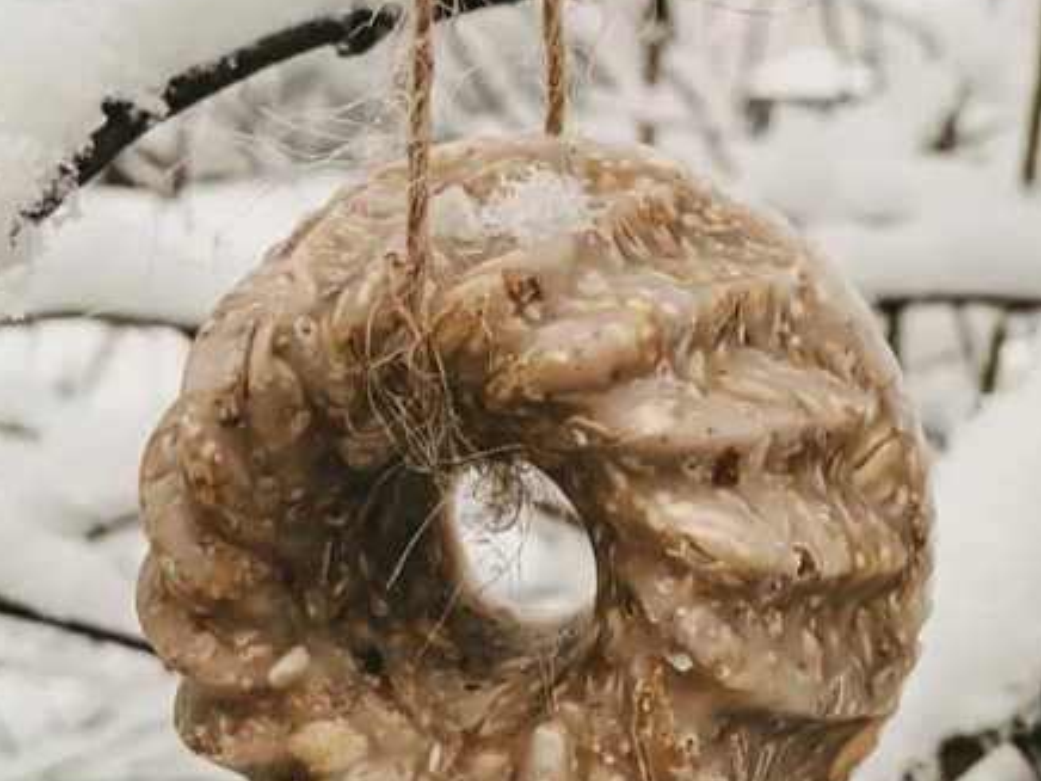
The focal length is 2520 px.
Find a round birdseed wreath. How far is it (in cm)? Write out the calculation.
Position in the image: (655, 474)
Opposite edges: (146, 624), (913, 438)
Apparent size = sqrt((913 - 146)^2 + (624 - 438)^2) = 789 px
Real size ≈ 11.2 cm
Distance from the camera = focal length * real size / apparent size = 2520 * 11.2 / 789 = 35.8 cm
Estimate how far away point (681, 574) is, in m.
0.342
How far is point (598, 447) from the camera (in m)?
0.342
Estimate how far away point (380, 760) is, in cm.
37.3
